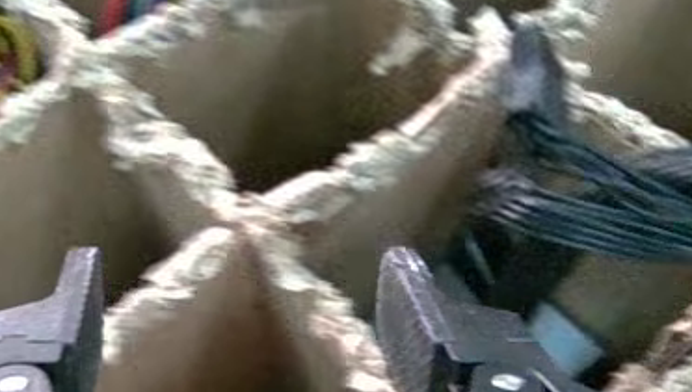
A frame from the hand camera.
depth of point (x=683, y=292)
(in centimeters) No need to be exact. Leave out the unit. 29
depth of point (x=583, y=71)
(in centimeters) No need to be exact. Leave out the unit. 24
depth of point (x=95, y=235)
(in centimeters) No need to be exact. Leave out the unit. 28
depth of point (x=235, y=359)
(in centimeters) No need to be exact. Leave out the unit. 25
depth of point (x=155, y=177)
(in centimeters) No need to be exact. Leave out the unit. 24
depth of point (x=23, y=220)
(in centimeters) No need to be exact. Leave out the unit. 25
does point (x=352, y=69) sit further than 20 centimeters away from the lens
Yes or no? Yes.
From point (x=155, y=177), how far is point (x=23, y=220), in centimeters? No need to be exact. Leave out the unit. 5
